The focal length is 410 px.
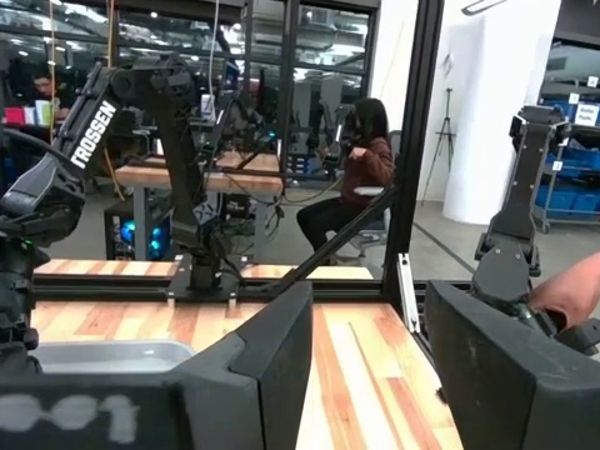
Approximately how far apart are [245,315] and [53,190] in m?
0.361

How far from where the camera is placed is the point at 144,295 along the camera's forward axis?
29.59 inches

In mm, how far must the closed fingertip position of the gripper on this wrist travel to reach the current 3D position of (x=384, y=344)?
588

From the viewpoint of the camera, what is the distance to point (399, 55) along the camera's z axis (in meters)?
4.320

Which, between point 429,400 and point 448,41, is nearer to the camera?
point 429,400

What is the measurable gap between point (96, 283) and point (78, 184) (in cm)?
32.1

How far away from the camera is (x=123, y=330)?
654mm

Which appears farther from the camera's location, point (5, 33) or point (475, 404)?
point (5, 33)

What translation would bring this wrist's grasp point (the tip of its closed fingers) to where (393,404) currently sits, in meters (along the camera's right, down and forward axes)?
(0.103, 0.216, 0.413)

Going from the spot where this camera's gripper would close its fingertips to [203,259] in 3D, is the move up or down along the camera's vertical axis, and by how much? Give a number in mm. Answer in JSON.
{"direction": "down", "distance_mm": 42}

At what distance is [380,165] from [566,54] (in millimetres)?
4168

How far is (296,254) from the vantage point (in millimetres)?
3041

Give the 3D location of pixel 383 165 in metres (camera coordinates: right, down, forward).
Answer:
(0.419, -0.296, 1.999)

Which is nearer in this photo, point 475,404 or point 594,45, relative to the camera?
point 475,404

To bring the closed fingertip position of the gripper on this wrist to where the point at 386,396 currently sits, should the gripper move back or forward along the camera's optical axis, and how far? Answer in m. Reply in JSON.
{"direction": "forward", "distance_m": 0.426}

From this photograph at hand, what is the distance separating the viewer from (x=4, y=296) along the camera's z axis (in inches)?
15.09

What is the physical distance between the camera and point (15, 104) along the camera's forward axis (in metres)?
3.782

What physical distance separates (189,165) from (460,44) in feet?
15.602

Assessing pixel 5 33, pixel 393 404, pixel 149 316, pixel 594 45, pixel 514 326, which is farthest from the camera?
pixel 594 45

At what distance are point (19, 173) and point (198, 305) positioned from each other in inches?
165.85

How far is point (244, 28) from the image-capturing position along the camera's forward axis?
379.9 centimetres

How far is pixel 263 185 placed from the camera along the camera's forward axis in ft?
6.308

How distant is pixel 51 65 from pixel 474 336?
4.648m

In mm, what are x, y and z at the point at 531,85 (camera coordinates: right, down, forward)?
(2590, -1559, 4295)

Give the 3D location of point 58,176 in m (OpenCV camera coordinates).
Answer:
(-0.279, -0.056, 0.495)

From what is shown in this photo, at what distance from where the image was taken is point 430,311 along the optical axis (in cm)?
9.8

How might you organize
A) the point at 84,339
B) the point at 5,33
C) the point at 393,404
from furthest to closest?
1. the point at 5,33
2. the point at 84,339
3. the point at 393,404
